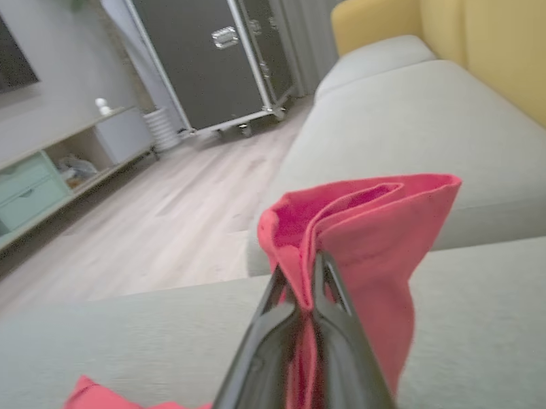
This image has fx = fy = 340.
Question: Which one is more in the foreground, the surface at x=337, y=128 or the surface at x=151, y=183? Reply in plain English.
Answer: In this photo, of the surface at x=337, y=128 and the surface at x=151, y=183, the one closer to the camera is the surface at x=337, y=128.

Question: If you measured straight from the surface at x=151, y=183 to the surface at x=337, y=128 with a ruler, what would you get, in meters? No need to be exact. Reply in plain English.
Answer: The distance of the surface at x=151, y=183 from the surface at x=337, y=128 is about 2.0 m.

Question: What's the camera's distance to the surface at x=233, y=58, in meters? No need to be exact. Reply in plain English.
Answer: Seen from the camera, the surface at x=233, y=58 lies at a depth of 2.4 m.

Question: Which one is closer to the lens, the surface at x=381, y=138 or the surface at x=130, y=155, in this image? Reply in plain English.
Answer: Between the surface at x=381, y=138 and the surface at x=130, y=155, the lens is nearest to the surface at x=381, y=138.

